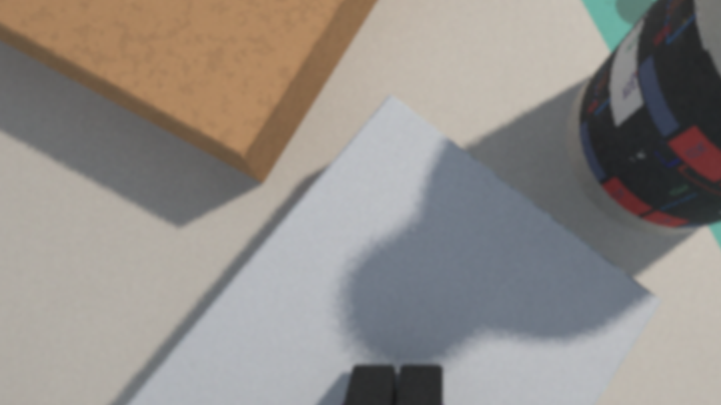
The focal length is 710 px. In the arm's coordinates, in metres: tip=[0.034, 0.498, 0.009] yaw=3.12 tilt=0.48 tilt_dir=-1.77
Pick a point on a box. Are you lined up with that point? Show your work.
Box: at (394, 298)
Spot straight below the gripper: (397, 379)
Gap right in the picture ~ -0.001 m
Gap up in the picture ~ 0.018 m
Picture right, in the arm's axes = (cos(yaw), sin(yaw)) = (cos(3.12), sin(3.12)) = (-1.000, 0.022)
Picture up, in the arm's axes = (-sin(yaw), cos(yaw)) = (-0.022, -1.000)
Move = gap right * picture right + gap up * picture up = -0.001 * (-1.000, 0.022) + 0.018 * (-0.022, -1.000) = (0.001, -0.018) m
Target = tip + move = (0.034, 0.498) + (0.001, -0.018) = (0.035, 0.480) m
Distance to move = sqrt(0.001**2 + (-0.018)**2) = 0.018 m
Lined up (within 0.02 m)? 0.018 < 0.02, so yes
